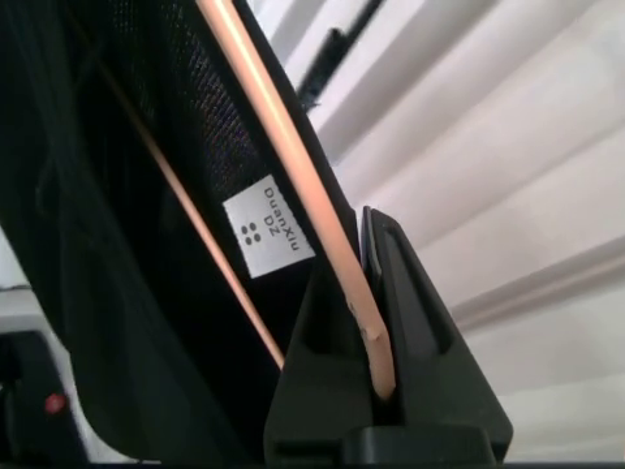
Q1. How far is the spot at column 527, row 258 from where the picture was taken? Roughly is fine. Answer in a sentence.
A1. The camera's distance to the spot at column 527, row 258 comes out to 83 cm.

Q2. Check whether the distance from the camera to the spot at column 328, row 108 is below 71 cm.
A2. No

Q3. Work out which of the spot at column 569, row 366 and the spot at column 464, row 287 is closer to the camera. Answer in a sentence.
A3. Of the spot at column 569, row 366 and the spot at column 464, row 287, the one in front from the camera's view is the spot at column 569, row 366.

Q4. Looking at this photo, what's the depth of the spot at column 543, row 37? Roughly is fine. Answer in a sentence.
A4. Judging by eye, the spot at column 543, row 37 is 77 cm from the camera.

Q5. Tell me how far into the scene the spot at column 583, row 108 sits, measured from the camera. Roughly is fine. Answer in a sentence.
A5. The camera depth at the spot at column 583, row 108 is 72 cm.

